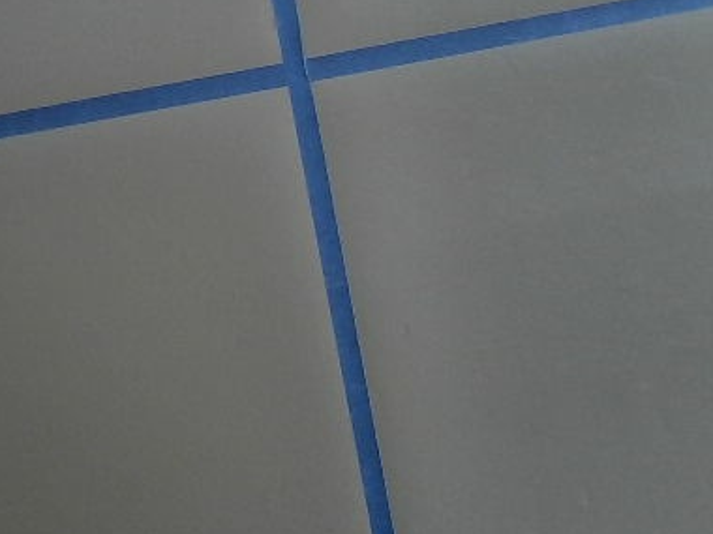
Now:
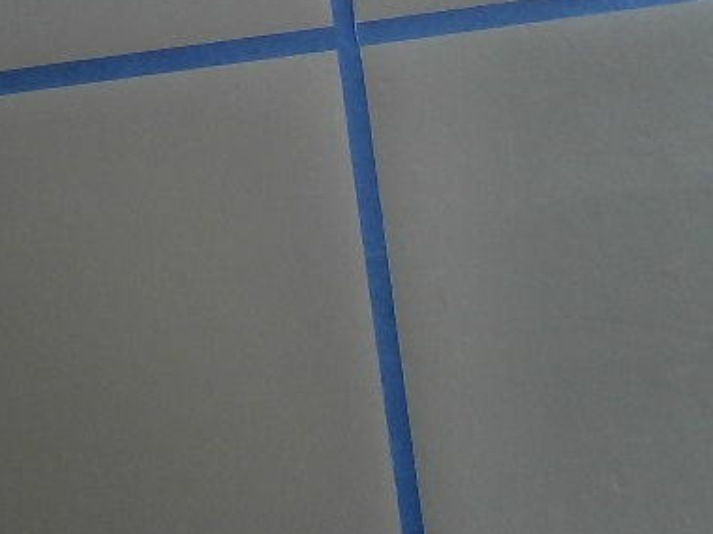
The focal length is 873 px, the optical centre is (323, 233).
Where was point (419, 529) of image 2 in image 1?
out of view
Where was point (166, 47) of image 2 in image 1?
[118, 92]
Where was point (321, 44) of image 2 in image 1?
[272, 81]
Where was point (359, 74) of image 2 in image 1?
[311, 109]
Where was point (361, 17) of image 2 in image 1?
[310, 53]
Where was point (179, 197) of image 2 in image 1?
[138, 239]
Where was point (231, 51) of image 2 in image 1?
[183, 92]
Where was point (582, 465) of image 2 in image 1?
[550, 482]
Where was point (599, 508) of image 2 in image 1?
[569, 523]
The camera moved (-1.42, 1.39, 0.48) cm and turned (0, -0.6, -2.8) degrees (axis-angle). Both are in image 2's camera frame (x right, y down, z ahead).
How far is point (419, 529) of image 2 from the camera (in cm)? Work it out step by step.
Match in image 1: out of view, so can't triangulate
Depth ≈ 38.6 cm
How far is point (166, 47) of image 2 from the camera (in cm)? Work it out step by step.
Match in image 1: (118, 92)
Lens distortion: small
Without the rotation = (118, 92) rotated by (0, 0.6, 2.8) degrees = (135, 83)
Shift in y = 83 - 47 = 36 px
Pixels from centre = 83 - 233 = -150 px
Depth = (focal length · move down - pixels from centre · move ahead) / shift = (873 · 1.39 - (-150) · 0.48) / 36 = (1213.47 - (-72)) / 36 = 1285.47 / 36 = 35.7 cm
